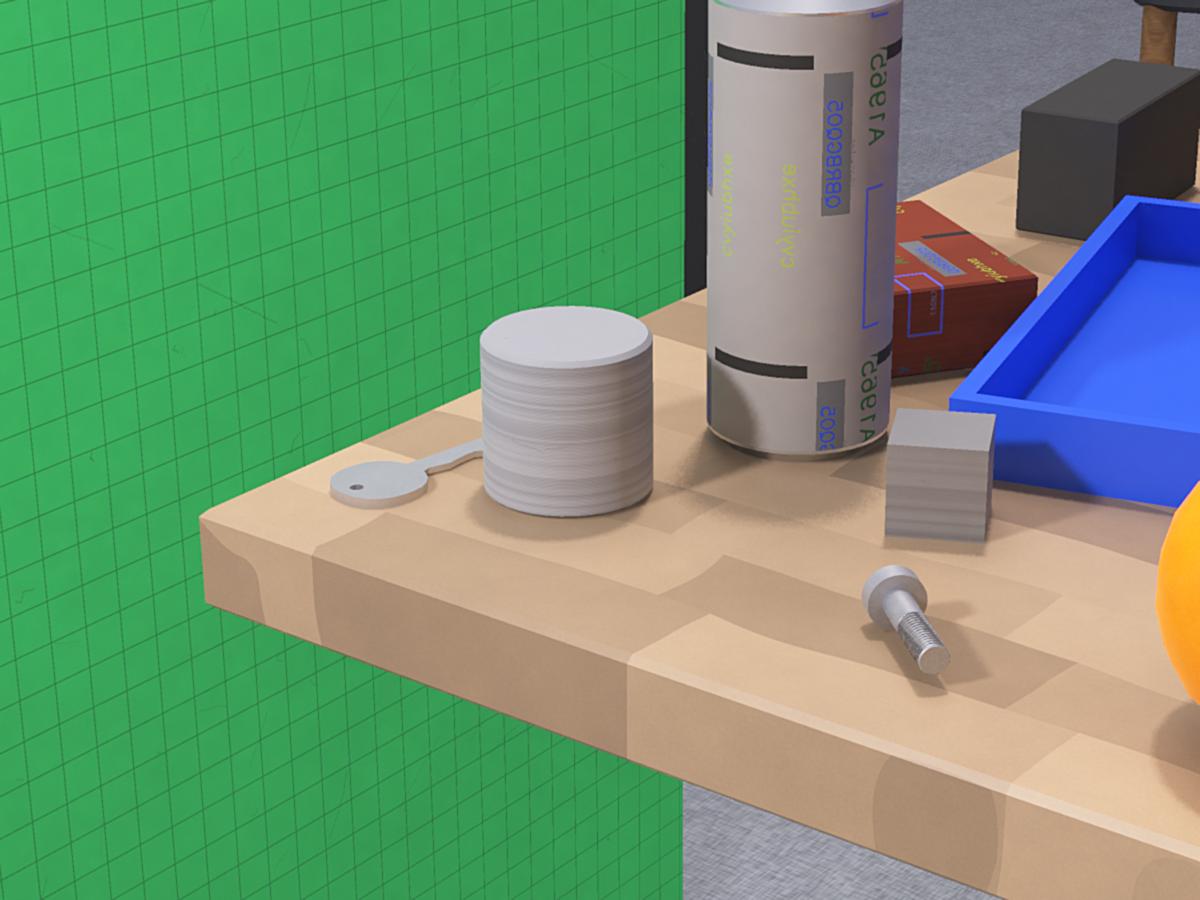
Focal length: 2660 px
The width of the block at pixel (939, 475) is 0.03 m.
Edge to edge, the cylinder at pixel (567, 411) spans 0.05 m.
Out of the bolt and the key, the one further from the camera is the key.
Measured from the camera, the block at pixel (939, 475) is 0.70 m away.
